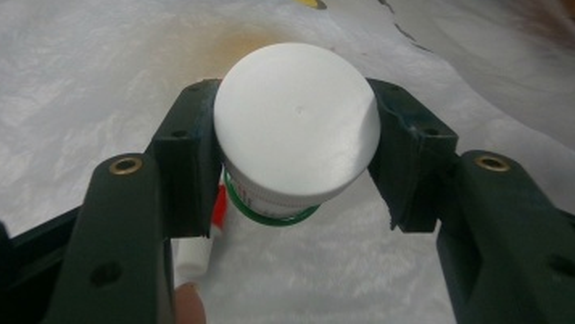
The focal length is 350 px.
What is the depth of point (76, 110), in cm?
20.9
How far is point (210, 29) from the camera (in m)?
0.278
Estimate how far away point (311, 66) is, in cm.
8.4
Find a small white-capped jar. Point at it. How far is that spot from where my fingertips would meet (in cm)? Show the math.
Where the fingertips would meet: pixel (288, 115), depth ≈ 10.8 cm
Small white-capped jar: pixel (297, 131), depth ≈ 7.6 cm
Forward = object depth − fingertip depth = 7.6 − 10.8 = -3.2 cm
Right of the fingertips ≈ 0.1 cm
Down from the fingertips ≈ 0.5 cm
Straight-line distance = √(forward² + right² + down²) = √((-3.2)² + 0.1² + 0.5²) = 3.2 cm
